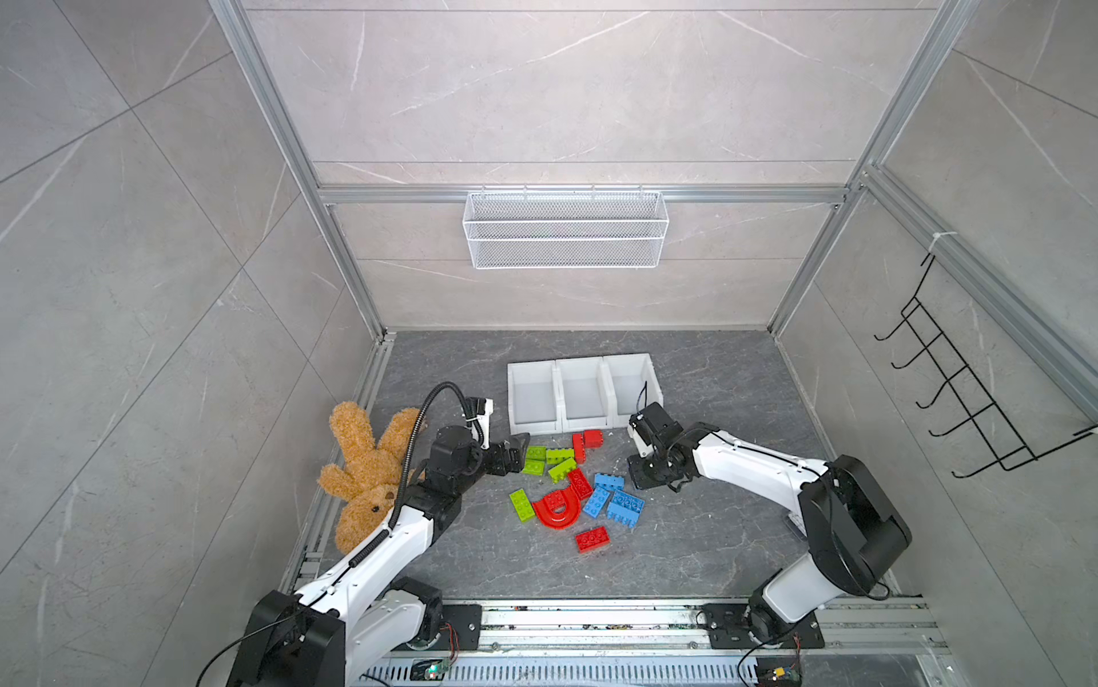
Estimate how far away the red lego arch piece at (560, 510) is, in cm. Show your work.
Physical size ≈ 9.0 cm
Opposite edges: (544, 525), (575, 494)
Size in pixels = √((575 - 544)² + (525 - 494)²) = 44 px
Focal length ≈ 420 px
Distance = focal length · physical size / size in pixels = 420 · 9.0 / 44 = 85.9 cm
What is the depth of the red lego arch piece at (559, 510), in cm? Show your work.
Physical size ≈ 8.6 cm
Opposite edges: (544, 495), (574, 524)
Size in pixels = √((574 - 544)² + (524 - 495)²) = 42 px
Distance = focal length · physical size / size in pixels = 420 · 8.6 / 42 = 86.0 cm
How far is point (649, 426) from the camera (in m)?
0.736
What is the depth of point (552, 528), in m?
0.857
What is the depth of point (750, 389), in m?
1.104
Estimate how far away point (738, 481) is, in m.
0.587
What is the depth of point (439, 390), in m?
0.631
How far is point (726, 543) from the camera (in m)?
0.850
